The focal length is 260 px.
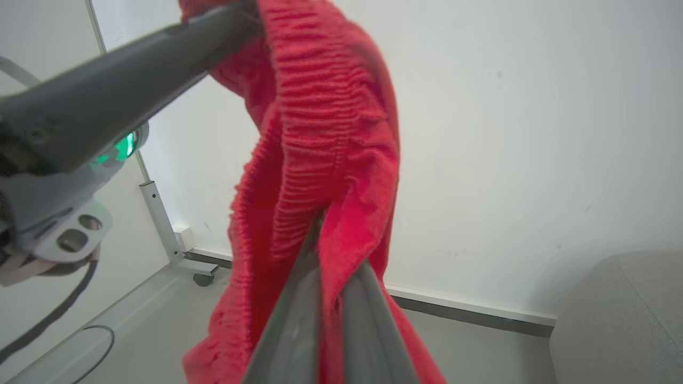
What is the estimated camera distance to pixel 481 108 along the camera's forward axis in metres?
0.465

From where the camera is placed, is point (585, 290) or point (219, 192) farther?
point (219, 192)

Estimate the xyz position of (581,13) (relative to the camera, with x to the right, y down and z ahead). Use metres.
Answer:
(0.362, -0.265, 0.366)

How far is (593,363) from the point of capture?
0.334m

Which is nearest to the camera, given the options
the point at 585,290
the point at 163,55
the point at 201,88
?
the point at 163,55

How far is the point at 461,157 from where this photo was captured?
0.508m

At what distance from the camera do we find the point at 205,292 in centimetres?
82.4

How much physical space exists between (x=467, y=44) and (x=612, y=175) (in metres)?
0.335

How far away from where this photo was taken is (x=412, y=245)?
0.626 m

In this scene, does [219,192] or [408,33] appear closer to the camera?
[408,33]

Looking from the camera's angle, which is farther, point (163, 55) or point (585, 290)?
point (585, 290)

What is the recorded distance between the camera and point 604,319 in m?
0.339

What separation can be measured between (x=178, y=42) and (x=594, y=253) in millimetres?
692

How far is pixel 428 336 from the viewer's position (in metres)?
0.638

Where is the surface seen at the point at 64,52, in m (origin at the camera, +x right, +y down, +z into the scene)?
(-0.666, -0.336, 0.594)

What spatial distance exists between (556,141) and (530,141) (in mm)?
40

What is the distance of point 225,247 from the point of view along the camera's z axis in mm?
873

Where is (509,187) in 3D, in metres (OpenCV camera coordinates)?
(0.328, -0.006, 0.496)

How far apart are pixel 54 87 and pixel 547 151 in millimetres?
591

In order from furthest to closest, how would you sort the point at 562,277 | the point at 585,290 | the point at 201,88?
the point at 201,88
the point at 562,277
the point at 585,290

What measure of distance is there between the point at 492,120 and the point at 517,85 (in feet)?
0.219

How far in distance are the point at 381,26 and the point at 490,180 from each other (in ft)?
1.173

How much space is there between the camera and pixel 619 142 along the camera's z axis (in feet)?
1.330
